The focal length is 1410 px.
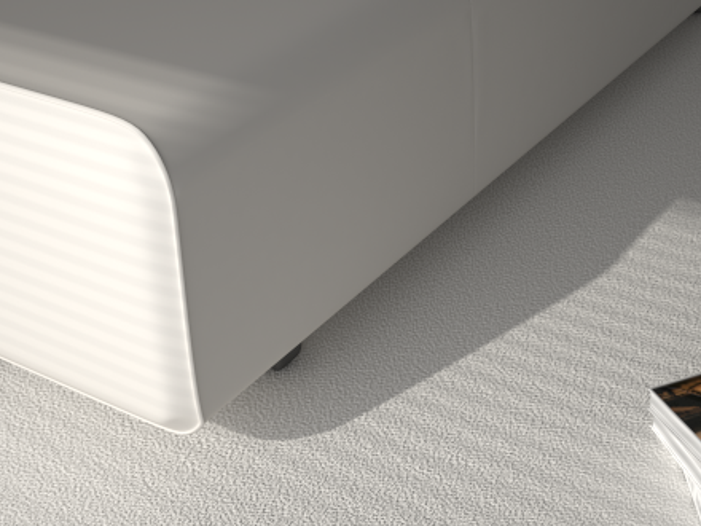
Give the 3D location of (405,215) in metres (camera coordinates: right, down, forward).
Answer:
(0.08, -0.07, 2.07)

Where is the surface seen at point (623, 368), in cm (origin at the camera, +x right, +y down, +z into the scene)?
(38, 15, 203)

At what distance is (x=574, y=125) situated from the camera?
2.69 meters

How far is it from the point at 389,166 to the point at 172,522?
56cm

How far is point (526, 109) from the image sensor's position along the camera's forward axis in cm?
231

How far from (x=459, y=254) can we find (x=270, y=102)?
66cm

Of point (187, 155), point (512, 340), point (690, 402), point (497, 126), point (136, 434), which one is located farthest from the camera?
point (497, 126)

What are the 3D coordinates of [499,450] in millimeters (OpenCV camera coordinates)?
(194, 240, 1893)

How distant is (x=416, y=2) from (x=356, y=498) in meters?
0.68

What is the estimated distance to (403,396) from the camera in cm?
200

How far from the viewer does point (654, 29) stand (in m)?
2.69

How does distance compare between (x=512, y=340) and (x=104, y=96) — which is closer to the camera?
(x=104, y=96)

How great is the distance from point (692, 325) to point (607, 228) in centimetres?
30

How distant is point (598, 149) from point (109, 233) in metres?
1.20

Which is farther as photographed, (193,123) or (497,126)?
(497,126)

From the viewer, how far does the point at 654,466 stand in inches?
72.8

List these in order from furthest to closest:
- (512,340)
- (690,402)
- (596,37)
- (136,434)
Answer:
(596,37), (512,340), (136,434), (690,402)

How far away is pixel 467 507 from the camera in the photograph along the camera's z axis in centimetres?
180

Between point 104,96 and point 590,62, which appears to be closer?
point 104,96

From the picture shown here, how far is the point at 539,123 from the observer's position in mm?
2365

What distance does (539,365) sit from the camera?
2.04 metres

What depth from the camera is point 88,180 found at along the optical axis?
65.0 inches

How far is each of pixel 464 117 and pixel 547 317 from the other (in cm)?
32
